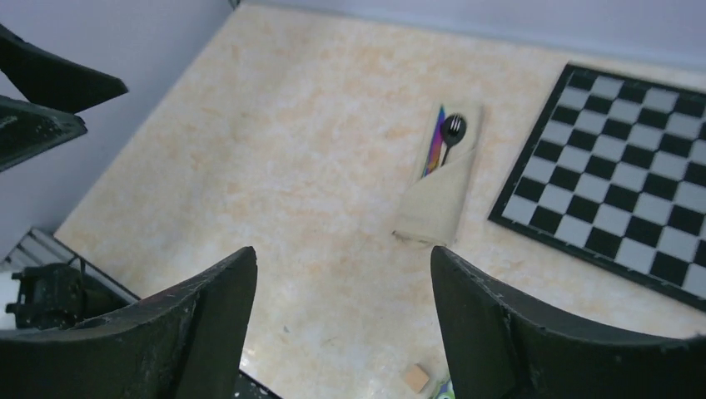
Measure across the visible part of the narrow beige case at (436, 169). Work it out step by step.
Actual size ~ 9.2 cm
Edge pixels: (414, 163), (469, 178)
Apparent size = sqrt((469 - 414)**2 + (178 - 163)**2) = 57 px
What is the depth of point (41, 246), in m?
0.71
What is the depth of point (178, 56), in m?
0.89
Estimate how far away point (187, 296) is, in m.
0.09
